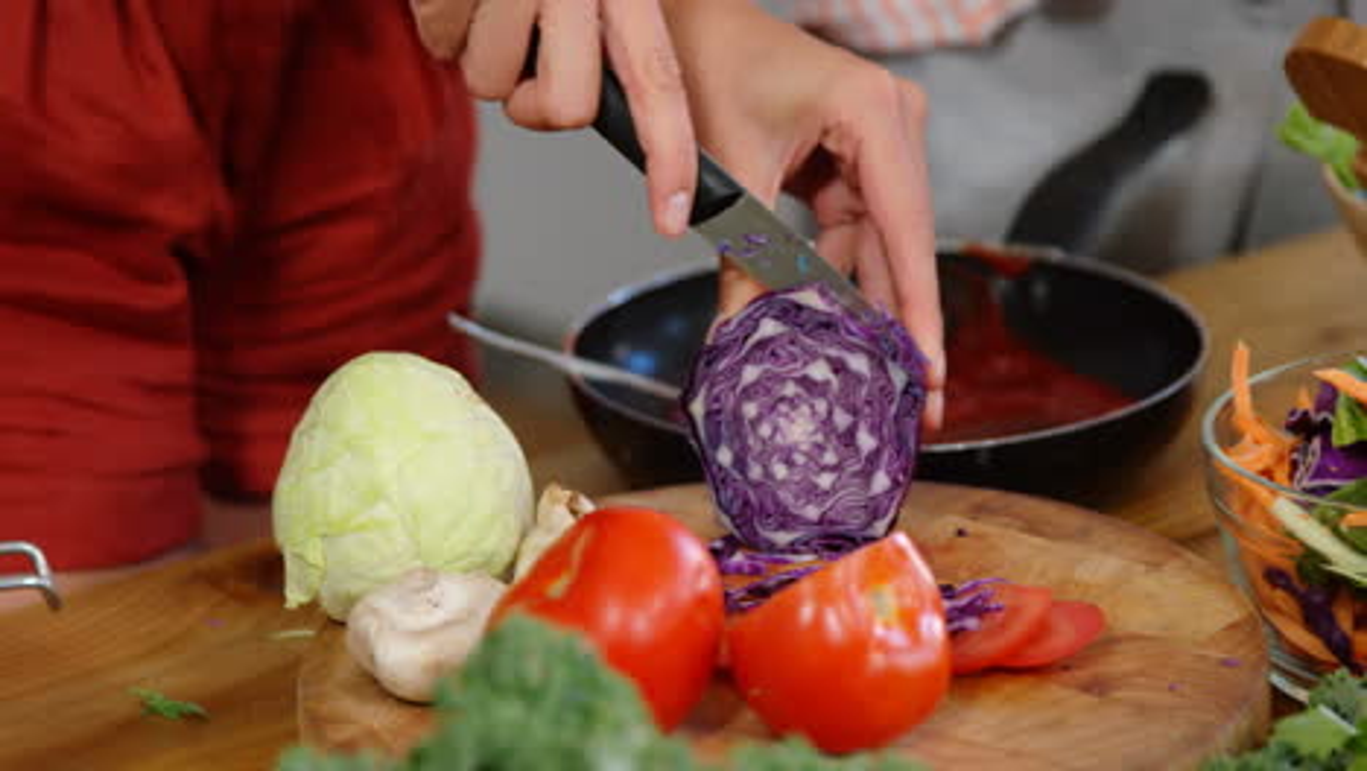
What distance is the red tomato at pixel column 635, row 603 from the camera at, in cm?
86.9 cm
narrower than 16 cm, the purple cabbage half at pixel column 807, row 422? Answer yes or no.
Yes
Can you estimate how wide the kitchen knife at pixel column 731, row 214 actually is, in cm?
2.5 cm
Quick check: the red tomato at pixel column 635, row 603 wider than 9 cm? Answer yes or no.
No
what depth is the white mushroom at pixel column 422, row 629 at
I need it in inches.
37.4 in
